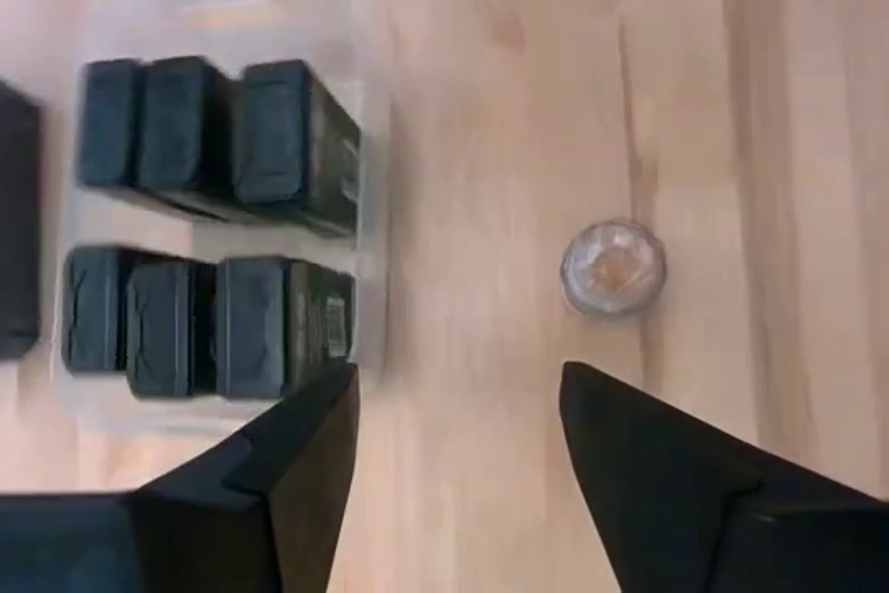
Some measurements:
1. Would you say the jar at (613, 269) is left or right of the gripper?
right
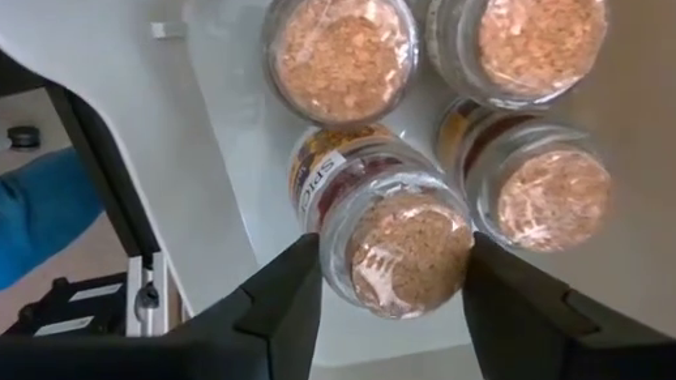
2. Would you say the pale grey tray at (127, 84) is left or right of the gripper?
left
